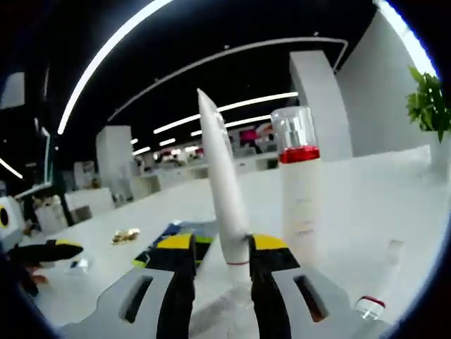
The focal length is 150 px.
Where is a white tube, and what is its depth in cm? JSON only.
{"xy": [232, 217], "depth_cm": 9.9}
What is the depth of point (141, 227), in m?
0.33
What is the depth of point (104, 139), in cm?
329.5
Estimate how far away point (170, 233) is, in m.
0.28
